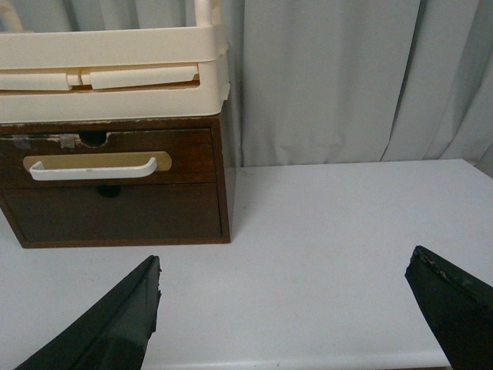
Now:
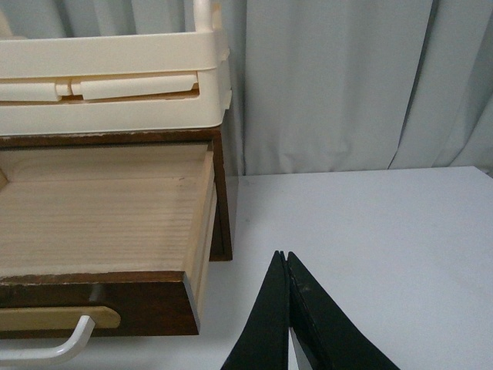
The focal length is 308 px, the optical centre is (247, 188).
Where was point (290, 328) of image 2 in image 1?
on the gripper
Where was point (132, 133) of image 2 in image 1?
[137, 121]
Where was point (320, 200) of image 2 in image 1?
[314, 190]
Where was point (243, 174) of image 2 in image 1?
[241, 166]
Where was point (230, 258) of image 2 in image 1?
[228, 241]
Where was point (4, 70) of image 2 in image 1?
[20, 61]
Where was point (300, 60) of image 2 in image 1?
[295, 56]
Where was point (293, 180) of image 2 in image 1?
[288, 172]
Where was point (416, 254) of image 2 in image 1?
[403, 239]
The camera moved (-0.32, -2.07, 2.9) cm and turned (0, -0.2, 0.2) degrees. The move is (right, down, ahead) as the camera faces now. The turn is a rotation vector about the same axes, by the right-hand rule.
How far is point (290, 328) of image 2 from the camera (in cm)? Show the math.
Same point in image 1: it moves with the camera, so can't triangulate
Estimated depth: about 8.8 cm
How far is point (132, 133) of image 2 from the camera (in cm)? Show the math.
Same point in image 1: (137, 121)
Lens distortion: small
Without the rotation = (137, 121) rotated by (0, 0.2, -0.2) degrees = (138, 121)
Shift in y = 121 - 133 = -12 px
Pixels from centre = 121 - 188 = -67 px
Depth = (focal length * move down - pixels from centre * move ahead) / shift = (308 * (-2.07) - (-67) * 2.9) / (-12) = (-637.56 - (-194.3)) / (-12) = -443.26 / (-12) = 36.9 cm
